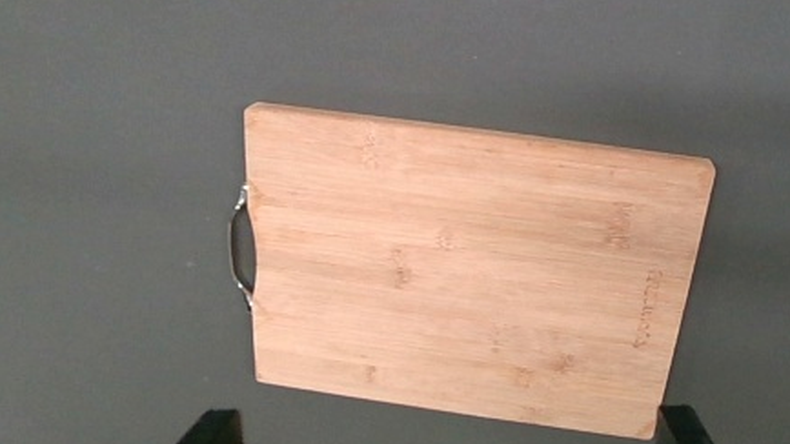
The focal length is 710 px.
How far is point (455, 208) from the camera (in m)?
0.508
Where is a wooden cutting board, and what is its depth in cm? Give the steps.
Position in the image: (481, 273)
Edge pixels: (256, 244), (685, 300)
Span in the image = √((685 − 256)² + (300 − 244)²) = 433 px
Physical span ≈ 32.5 cm
Depth = focal length × physical span / span in the image = 710 × 32.5 / 433 = 53.3 cm
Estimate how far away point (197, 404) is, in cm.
61.2
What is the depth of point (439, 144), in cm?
49.2
